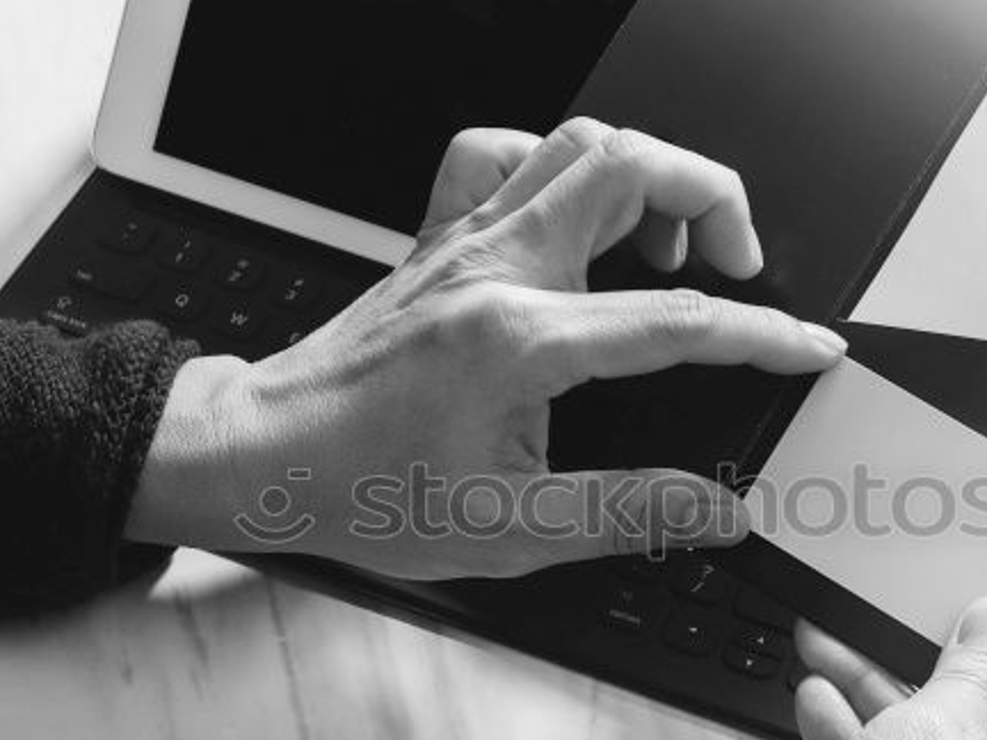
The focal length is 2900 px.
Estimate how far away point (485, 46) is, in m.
0.87
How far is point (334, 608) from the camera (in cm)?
82.4
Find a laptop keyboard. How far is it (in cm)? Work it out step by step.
Position in the image: (305, 302)
Endpoints: (65, 220), (798, 679)
Apparent span = √((798 - 65)² + (679 - 220)²) = 865 px
True span ≈ 25.8 cm
Depth = focal length · true span / apparent span = 2900 · 25.8 / 865 = 86.5 cm
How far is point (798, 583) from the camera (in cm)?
78.5
